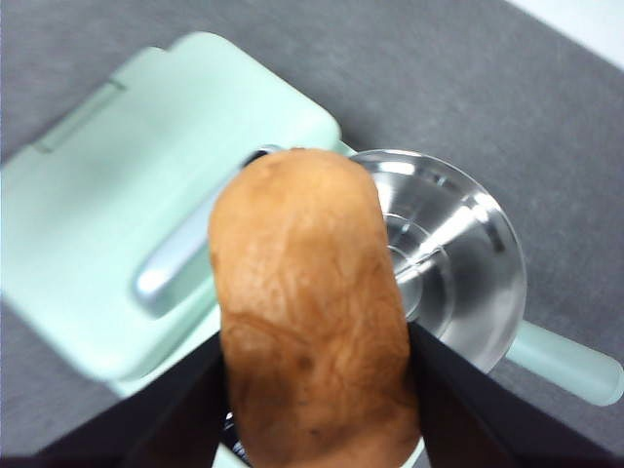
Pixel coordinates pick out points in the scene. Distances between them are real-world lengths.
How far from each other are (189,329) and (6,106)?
12.11 inches

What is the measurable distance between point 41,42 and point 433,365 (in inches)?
20.82

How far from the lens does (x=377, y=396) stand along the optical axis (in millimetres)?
103

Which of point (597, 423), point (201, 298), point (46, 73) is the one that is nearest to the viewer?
point (201, 298)

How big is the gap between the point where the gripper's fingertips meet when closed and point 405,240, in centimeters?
20.6

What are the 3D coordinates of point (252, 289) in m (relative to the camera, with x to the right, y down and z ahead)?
(-0.016, 0.013, 0.101)

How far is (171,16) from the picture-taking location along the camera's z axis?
479mm

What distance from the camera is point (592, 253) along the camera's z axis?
0.43 metres

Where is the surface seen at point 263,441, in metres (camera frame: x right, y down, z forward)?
(-0.013, 0.047, 0.100)

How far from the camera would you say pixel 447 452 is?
91mm

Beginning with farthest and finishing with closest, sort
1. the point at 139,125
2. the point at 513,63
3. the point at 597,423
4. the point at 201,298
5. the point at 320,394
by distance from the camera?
the point at 513,63, the point at 597,423, the point at 139,125, the point at 201,298, the point at 320,394

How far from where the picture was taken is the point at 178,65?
35.6 cm

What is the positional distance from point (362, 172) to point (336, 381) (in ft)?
0.17

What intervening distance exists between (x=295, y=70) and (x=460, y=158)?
0.20 meters

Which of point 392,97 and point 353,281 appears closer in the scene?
point 353,281

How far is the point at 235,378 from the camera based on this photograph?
0.10 meters

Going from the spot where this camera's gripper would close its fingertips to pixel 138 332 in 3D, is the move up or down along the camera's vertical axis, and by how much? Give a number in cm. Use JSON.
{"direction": "down", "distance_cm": 3.6}

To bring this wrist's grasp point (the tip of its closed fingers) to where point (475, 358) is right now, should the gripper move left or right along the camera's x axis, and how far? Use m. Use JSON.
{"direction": "right", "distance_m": 0.091}

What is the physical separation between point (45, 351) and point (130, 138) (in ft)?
0.63

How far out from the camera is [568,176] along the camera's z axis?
1.489ft

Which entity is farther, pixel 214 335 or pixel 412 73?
pixel 412 73

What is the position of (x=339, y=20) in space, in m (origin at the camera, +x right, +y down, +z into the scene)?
(0.022, -0.238, 0.497)

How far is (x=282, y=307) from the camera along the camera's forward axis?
100 millimetres

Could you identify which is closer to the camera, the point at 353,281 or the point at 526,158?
the point at 353,281

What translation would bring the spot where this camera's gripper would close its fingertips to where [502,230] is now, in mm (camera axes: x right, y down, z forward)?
(110, -31, 145)

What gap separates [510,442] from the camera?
6.9 centimetres

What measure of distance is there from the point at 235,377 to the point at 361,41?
1.522 ft
